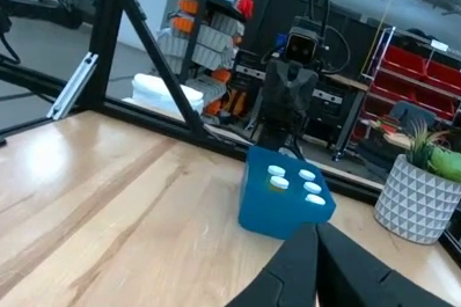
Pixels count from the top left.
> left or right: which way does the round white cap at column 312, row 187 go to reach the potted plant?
right
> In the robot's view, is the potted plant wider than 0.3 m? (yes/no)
no
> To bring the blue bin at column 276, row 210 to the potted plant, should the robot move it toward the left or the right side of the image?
right
